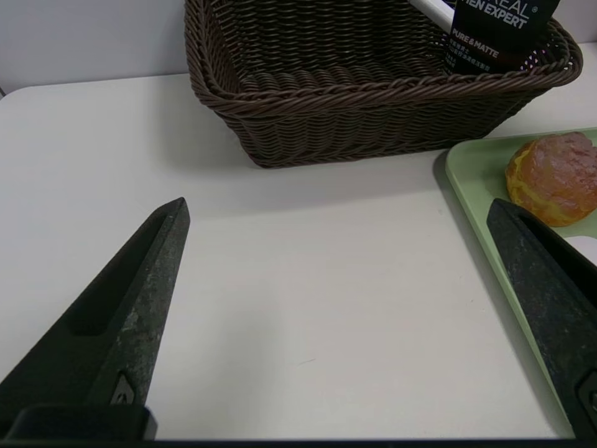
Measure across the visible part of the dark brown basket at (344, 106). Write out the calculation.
True span ≈ 27.0 cm
Edges: (191, 84), (566, 84)
Span in pixels = 566 - 191 = 375 px
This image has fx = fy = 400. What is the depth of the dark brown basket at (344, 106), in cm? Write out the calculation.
Depth = focal length · true span / span in pixels = 400 · 27.0 / 375 = 28.8 cm
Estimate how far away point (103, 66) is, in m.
0.43
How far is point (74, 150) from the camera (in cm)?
37.5
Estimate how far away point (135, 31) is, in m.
0.41
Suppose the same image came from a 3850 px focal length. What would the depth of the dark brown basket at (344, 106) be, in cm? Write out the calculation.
Depth = focal length · true span / span in pixels = 3850 · 27.0 / 375 = 277.2 cm
